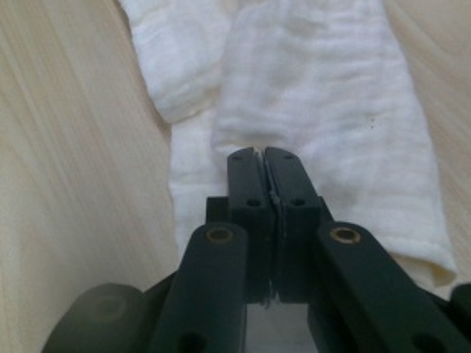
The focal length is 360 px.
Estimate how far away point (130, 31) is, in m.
0.146
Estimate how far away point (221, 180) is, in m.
0.100
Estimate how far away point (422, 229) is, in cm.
8.1
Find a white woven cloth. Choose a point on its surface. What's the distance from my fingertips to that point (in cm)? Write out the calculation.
Where the fingertips would meet: pixel (256, 177), depth ≈ 11.2 cm
White woven cloth: pixel (306, 66), depth ≈ 10.1 cm
Forward = object depth - fingertip depth = 10.1 - 11.2 = -1.1 cm
Right of the fingertips ≈ 1.3 cm
Down from the fingertips ≈ -3.2 cm
Total distance = √(forward² + right² + down²) = √((-1.1)² + 1.3² + (-3.2)²) = 3.6 cm
